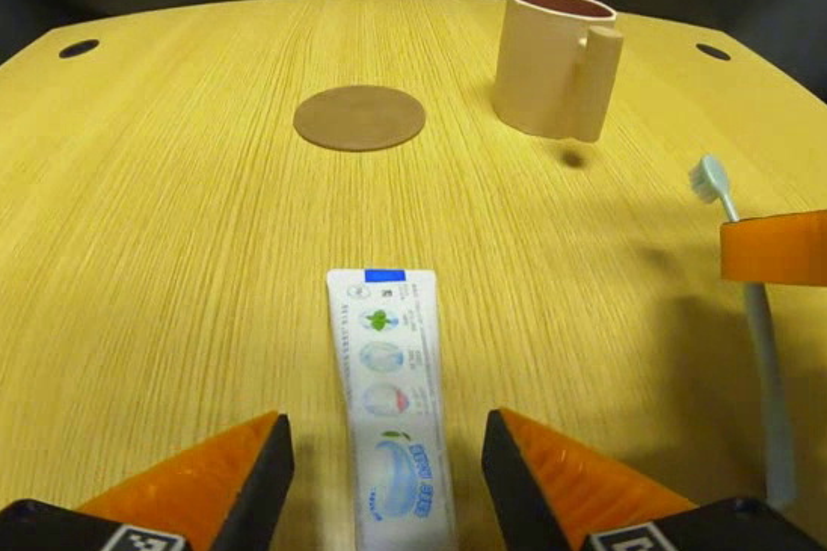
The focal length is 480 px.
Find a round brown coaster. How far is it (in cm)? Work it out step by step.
Pixel: (361, 116)
Endpoints: (295, 118), (424, 118)
Apparent span = 424 - 295 = 129 px
Real span ~ 8.8 cm
Depth = focal length * real span / apparent span = 480 * 8.8 / 129 = 32.7 cm
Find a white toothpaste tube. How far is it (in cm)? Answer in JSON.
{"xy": [381, 301], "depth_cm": 19.4}
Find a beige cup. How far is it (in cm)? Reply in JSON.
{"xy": [562, 44], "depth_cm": 25.6}
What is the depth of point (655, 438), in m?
0.158
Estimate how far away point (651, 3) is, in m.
0.558
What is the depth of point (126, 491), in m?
0.089
